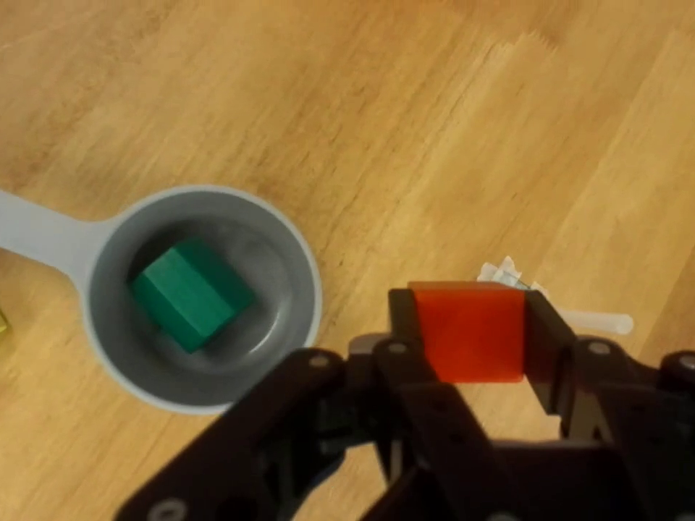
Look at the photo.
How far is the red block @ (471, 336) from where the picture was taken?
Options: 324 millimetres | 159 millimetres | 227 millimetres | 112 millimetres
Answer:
159 millimetres
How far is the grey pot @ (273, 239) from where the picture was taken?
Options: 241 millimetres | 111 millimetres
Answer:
241 millimetres
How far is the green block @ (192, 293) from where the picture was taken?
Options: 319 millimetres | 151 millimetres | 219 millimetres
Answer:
219 millimetres
